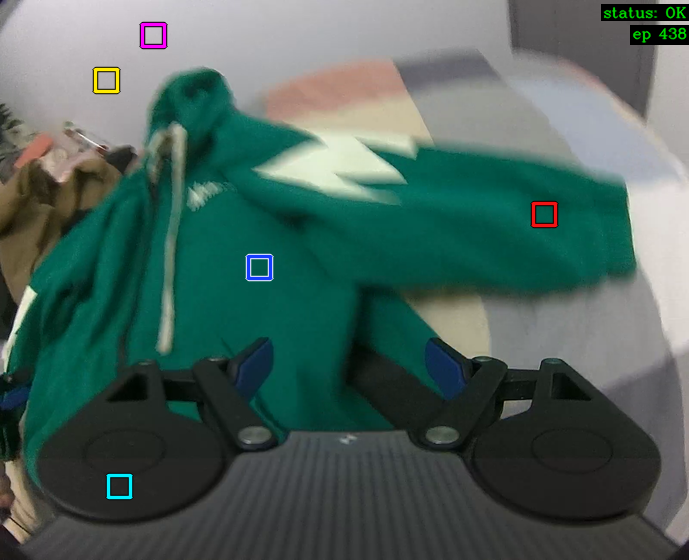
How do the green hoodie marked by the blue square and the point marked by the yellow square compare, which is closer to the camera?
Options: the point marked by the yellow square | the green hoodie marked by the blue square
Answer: the green hoodie marked by the blue square
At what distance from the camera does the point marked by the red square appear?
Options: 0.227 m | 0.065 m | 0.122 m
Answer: 0.227 m
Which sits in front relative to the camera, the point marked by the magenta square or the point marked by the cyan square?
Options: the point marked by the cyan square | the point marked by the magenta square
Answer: the point marked by the cyan square
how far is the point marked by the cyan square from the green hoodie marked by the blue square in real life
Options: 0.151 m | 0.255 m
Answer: 0.255 m
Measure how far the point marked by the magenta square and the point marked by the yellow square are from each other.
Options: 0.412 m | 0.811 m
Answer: 0.412 m
